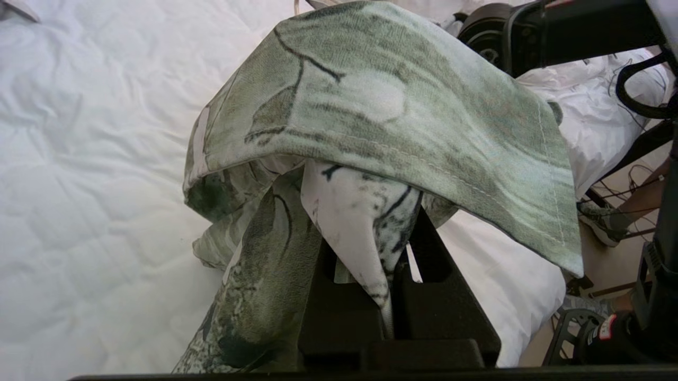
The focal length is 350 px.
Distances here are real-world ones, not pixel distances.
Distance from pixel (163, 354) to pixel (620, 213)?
185.3 cm
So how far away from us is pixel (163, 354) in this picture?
33.5 cm
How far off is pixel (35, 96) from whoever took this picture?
43.6 cm
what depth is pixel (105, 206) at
39.0 cm
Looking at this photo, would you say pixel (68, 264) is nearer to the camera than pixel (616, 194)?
yep
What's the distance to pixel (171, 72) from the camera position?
53.0 cm
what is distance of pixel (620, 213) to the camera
151.2 cm
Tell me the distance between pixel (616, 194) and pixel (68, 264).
234.3 cm
